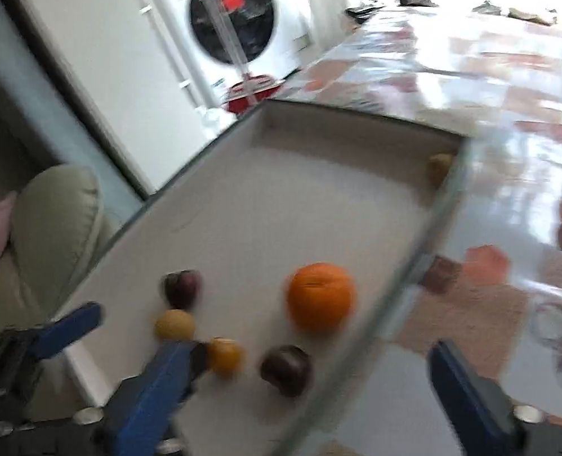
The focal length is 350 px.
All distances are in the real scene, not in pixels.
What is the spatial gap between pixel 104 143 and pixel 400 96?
82.2 cm

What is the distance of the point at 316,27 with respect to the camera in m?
1.707

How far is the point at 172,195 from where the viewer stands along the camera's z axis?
0.968 feet

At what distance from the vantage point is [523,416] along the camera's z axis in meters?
0.060

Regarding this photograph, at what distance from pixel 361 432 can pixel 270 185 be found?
0.207 m

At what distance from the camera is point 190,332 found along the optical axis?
207 mm

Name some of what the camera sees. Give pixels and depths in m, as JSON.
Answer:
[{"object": "tablecloth", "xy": [512, 104], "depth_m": 0.277}]

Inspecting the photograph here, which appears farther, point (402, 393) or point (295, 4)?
point (295, 4)

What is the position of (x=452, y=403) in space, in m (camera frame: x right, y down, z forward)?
(0.048, 0.050, 0.080)

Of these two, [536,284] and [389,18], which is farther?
[389,18]

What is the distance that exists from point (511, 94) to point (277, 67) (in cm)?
151.1

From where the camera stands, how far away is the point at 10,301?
1.719 ft

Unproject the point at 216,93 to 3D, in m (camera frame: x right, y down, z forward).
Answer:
(-0.281, -0.578, 1.385)

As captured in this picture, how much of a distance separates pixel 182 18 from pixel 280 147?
1155 mm

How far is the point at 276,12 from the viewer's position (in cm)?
145.7

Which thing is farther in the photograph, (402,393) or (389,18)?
(389,18)

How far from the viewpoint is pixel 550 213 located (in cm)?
19.2

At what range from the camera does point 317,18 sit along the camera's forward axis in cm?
165.0
